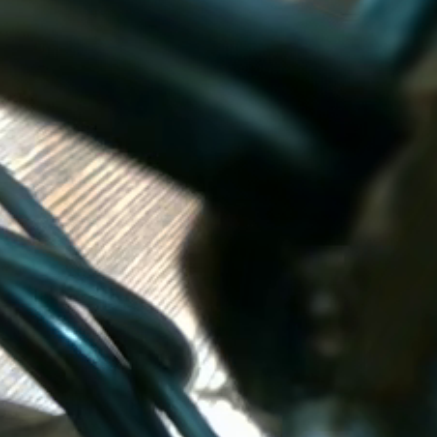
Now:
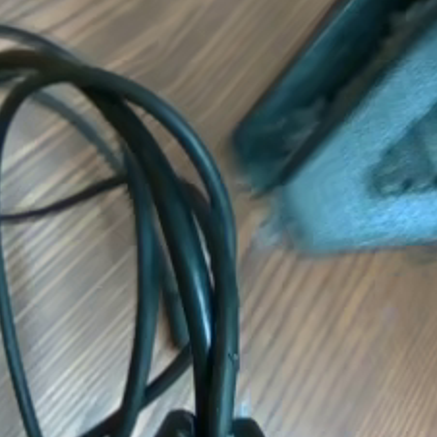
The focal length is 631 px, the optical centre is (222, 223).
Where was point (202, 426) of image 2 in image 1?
on the gripper
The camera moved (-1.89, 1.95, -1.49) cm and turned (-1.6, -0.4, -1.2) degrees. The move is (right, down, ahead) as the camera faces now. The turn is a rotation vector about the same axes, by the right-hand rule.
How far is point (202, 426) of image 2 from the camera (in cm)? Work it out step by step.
Match in image 1: it moves with the camera, so can't triangulate
Depth ~ 8.5 cm
